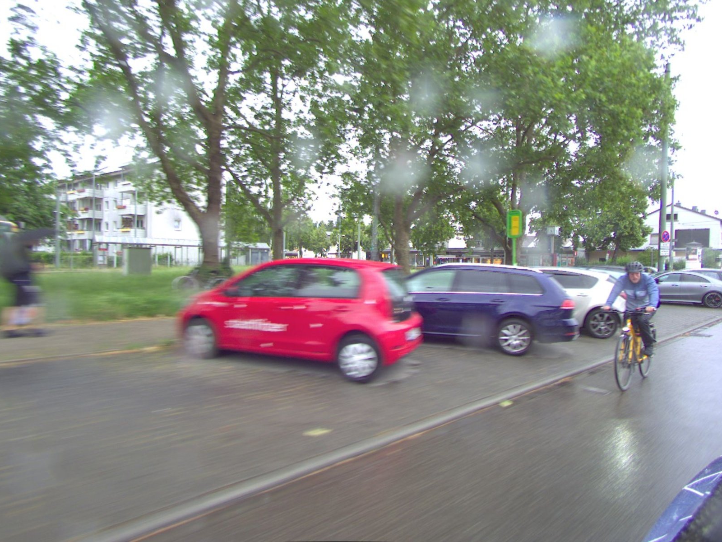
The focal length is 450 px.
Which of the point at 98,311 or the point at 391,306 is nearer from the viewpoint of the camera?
the point at 391,306

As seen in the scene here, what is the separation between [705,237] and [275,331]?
68.6 metres

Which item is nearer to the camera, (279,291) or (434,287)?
(279,291)

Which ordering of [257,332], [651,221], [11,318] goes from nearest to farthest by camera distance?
[257,332], [11,318], [651,221]

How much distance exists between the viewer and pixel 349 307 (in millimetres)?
5551

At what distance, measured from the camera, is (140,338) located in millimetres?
7196

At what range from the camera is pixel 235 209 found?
22.7 m

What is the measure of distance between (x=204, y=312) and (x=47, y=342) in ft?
8.61

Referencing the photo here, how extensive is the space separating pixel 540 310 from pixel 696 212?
2567 inches

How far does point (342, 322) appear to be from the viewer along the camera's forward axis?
556 centimetres

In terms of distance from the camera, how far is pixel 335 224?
1035 inches

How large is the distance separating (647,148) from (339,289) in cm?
2703

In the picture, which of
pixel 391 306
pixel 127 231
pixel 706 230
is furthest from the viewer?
pixel 706 230

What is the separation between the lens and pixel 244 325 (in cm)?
603

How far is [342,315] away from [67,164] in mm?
18458

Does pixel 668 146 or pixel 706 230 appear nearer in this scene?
pixel 668 146

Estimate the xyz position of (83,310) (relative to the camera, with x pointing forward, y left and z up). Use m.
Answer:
(8.63, 5.51, -0.75)

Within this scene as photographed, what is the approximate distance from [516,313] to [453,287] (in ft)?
3.78

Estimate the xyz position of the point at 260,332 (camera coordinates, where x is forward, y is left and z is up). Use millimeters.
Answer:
(5943, 1350, -792)

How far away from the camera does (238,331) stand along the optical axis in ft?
19.9

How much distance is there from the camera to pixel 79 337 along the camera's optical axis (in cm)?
701

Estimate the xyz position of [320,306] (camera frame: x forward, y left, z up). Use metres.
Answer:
(5.65, 0.52, -0.43)

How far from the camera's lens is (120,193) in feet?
181
